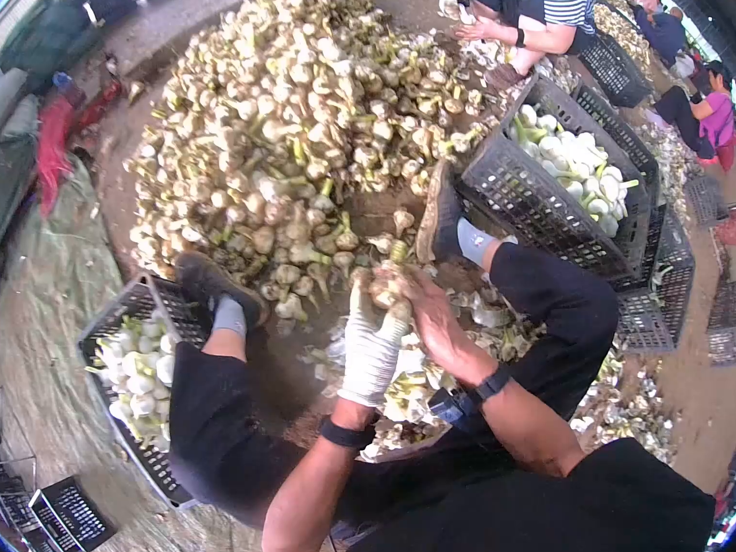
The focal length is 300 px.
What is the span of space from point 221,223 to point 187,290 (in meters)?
0.184

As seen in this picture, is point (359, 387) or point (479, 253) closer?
point (359, 387)

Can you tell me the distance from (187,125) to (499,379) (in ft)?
3.177

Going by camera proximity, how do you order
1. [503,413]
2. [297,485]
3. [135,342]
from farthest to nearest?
[135,342] > [503,413] > [297,485]

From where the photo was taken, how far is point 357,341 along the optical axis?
1.085 ft

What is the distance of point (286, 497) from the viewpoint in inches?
10.25

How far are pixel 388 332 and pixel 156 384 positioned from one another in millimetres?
485

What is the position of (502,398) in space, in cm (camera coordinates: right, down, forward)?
(16.8, 15.4, 32.0)

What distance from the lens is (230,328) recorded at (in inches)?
21.46

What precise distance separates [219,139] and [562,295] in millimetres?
791

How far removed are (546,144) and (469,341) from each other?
537 mm

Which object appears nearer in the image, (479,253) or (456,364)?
(456,364)

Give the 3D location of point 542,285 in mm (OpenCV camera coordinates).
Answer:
(319, 19, 475)

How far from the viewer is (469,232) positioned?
2.084 ft

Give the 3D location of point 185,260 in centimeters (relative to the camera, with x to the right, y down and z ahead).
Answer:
(-41.5, -3.2, 58.3)

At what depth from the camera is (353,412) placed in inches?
11.87

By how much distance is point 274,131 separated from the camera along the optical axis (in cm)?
62.8

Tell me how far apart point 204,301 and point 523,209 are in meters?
0.786

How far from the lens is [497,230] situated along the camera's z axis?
0.746 m

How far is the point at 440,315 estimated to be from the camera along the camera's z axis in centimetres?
34.1

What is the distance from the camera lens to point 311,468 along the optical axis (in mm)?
282

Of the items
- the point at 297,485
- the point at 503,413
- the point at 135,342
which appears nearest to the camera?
the point at 297,485
